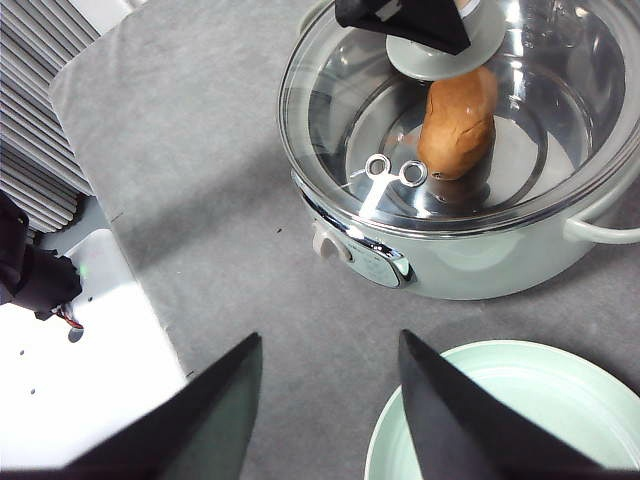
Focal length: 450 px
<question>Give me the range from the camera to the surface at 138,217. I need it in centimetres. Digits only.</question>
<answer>52.5</answer>
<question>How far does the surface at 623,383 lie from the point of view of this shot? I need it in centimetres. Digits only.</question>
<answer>31.7</answer>
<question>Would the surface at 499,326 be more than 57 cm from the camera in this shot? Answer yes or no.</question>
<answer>No</answer>
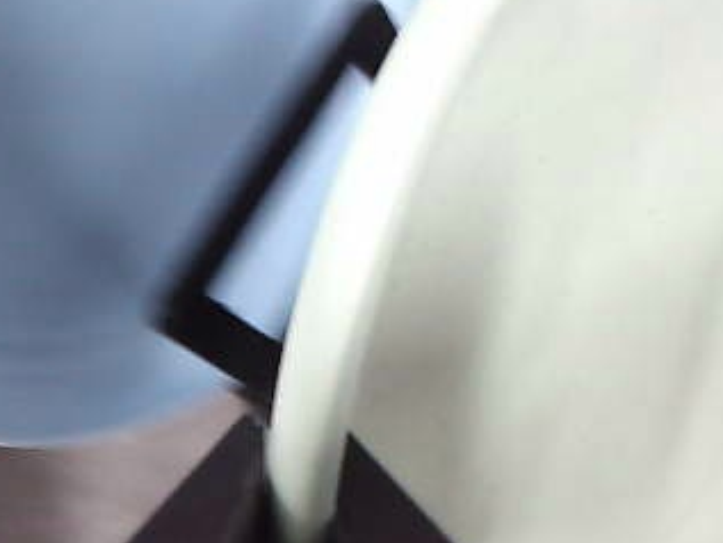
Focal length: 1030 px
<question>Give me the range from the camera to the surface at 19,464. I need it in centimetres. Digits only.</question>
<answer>34.6</answer>
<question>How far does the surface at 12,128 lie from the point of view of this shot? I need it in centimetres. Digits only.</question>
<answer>24.9</answer>
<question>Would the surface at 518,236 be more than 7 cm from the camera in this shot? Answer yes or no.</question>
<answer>Yes</answer>
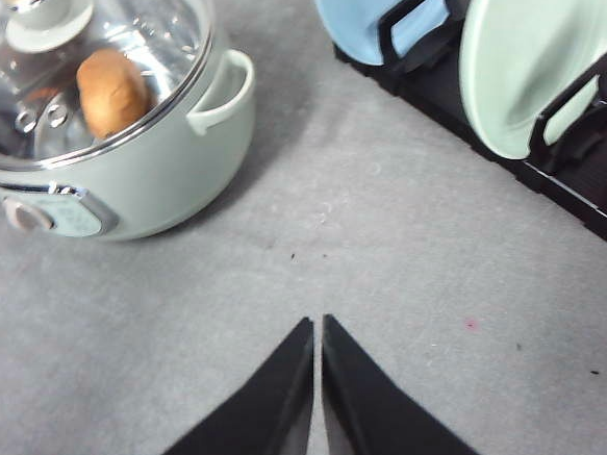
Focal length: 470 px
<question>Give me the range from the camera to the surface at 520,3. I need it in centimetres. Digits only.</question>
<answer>34.5</answer>
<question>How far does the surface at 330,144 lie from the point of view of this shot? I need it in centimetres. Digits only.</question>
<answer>47.5</answer>
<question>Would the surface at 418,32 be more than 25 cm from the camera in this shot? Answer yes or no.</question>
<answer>Yes</answer>
